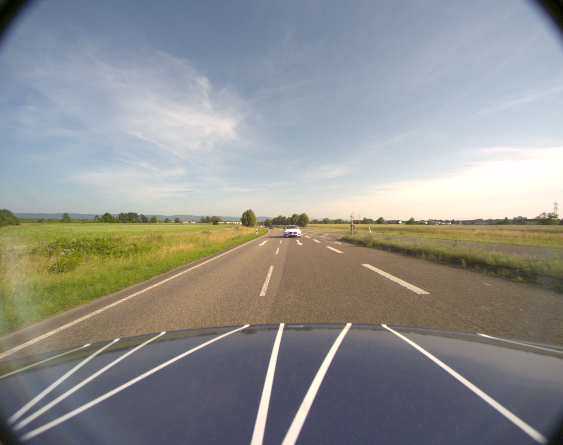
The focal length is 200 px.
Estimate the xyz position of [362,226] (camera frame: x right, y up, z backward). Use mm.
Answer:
(22417, -587, -55168)

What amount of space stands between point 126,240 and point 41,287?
31.5 ft

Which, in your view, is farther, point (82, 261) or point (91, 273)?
point (82, 261)

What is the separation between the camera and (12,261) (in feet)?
24.0

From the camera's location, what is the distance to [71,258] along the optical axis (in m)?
9.00

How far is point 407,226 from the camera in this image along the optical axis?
40215 mm

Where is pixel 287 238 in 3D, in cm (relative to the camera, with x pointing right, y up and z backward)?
(49, -153, -2241)

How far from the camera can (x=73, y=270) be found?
7.43m

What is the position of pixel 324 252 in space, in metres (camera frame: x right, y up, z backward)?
(2.41, -1.58, -11.28)

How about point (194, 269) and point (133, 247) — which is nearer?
point (194, 269)

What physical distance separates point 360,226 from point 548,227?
32.2 m

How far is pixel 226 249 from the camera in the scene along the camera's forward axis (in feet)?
43.6

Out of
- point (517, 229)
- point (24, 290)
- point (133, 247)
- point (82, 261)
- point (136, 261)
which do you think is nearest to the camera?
point (24, 290)

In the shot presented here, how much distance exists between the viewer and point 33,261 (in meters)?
8.03

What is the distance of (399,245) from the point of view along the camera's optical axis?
35.0 feet

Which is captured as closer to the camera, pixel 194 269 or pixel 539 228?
pixel 194 269

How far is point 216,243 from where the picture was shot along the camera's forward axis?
56.7ft

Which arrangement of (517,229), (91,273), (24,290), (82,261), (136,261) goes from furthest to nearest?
(517,229), (136,261), (82,261), (91,273), (24,290)

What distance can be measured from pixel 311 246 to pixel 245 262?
6.65 m

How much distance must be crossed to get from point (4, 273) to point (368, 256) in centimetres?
1417

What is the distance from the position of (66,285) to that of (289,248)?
32.9 ft

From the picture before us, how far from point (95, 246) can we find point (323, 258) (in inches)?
482

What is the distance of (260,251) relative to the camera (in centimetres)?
1222
